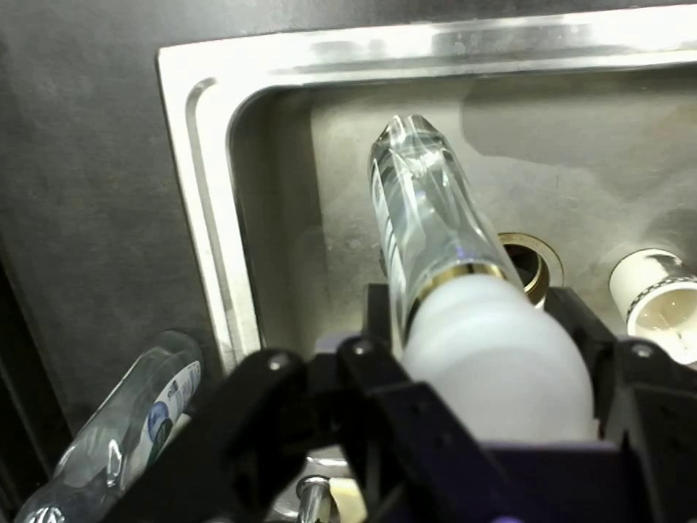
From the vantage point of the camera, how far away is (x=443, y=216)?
180mm

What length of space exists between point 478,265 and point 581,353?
0.04 m

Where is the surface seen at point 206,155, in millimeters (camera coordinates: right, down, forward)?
(-107, -80, 409)

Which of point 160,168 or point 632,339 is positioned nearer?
point 632,339

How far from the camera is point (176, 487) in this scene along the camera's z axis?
0.272 ft

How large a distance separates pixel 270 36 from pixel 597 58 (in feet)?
0.74

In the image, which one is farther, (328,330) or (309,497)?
(328,330)

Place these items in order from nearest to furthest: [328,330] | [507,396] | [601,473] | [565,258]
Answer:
[601,473], [507,396], [565,258], [328,330]

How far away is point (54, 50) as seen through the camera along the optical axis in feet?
1.31

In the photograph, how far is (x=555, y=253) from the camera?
1.776 ft

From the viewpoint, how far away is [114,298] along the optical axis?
486 mm

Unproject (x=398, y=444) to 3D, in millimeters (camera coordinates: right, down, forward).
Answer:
(8, 30, 86)

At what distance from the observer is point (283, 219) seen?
0.53 metres

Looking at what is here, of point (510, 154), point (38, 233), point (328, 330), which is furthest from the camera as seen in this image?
point (328, 330)

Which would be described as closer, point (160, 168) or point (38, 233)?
point (160, 168)

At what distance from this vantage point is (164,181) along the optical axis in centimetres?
43.1

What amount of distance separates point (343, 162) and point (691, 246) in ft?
1.17

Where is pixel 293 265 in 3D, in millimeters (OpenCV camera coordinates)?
(-56, 4, 554)

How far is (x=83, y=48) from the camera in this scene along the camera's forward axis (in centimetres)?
39.5

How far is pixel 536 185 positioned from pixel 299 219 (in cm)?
23.8

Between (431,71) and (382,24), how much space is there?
46 millimetres

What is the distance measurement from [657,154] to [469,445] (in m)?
0.49

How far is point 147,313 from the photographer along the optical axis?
1.603 ft
